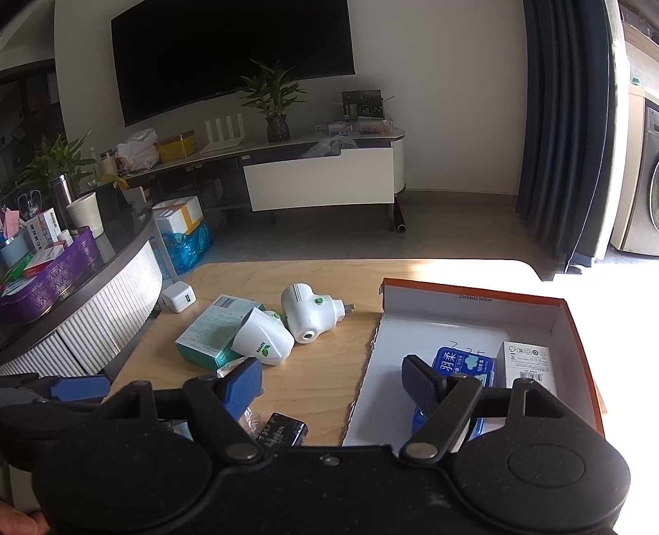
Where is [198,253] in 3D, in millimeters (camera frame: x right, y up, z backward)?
(-607, 161, -1312)

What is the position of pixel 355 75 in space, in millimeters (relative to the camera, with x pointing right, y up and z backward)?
(115, 1024, -1214)

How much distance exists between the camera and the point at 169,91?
4.113 feet

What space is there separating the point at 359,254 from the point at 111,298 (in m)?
0.926

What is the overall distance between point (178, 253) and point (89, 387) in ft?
3.777

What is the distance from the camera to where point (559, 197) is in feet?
3.231

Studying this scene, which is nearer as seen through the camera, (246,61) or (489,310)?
(489,310)

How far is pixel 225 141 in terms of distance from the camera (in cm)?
142.4

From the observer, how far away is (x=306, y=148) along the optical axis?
44.97 inches

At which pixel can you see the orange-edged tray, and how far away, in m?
(473,294), 0.321 m

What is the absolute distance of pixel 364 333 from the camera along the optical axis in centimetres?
35.1

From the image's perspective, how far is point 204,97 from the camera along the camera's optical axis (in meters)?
1.279

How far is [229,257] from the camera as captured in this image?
1.320 m

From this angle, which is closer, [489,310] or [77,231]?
[489,310]

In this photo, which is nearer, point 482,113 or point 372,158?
point 372,158

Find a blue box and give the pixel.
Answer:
(463,364)

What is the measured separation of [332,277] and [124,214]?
65.6 cm

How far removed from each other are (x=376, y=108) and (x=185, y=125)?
3.409 feet

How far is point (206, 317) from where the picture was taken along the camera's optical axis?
353mm
